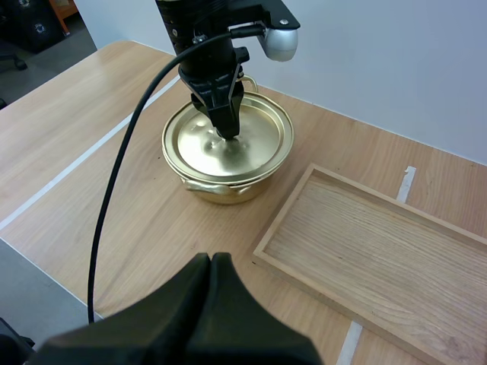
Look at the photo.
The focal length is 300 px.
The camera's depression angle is 54 deg.
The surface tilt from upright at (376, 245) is 89 deg.
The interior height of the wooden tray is 1.6cm.
